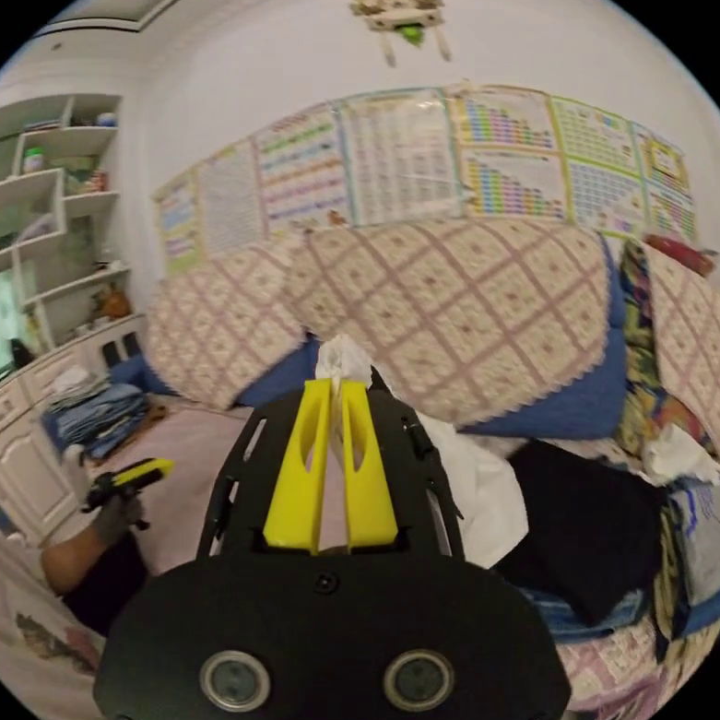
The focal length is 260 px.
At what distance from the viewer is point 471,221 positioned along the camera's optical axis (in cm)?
67.6

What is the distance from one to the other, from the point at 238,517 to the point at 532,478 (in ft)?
1.898

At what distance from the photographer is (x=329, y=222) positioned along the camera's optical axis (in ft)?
3.640

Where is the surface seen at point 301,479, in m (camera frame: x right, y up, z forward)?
(-0.017, -0.034, 0.068)

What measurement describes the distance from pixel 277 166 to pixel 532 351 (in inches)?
52.89

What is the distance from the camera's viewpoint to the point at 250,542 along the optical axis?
5.1 centimetres

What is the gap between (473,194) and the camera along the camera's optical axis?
35.17 inches

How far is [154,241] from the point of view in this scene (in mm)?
1437

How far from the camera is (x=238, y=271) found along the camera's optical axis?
92.1 centimetres

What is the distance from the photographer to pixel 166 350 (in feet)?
3.503

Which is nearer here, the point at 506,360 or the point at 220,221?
the point at 506,360

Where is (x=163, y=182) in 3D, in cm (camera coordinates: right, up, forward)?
(-132.9, 128.6, 124.7)

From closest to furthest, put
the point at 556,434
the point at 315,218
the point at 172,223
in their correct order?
the point at 556,434, the point at 315,218, the point at 172,223

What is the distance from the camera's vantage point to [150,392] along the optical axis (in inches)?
46.61

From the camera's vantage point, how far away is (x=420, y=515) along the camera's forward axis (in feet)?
0.200

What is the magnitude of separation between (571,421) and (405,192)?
1033mm

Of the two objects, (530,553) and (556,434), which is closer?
(530,553)

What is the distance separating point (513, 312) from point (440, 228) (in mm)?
321

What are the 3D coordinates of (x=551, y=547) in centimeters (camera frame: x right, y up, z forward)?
(31.8, -28.9, 27.9)

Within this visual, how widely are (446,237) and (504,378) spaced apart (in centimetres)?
42.3

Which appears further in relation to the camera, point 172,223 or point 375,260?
point 172,223

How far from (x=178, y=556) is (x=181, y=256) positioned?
5.752 ft

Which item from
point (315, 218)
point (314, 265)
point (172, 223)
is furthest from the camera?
point (172, 223)
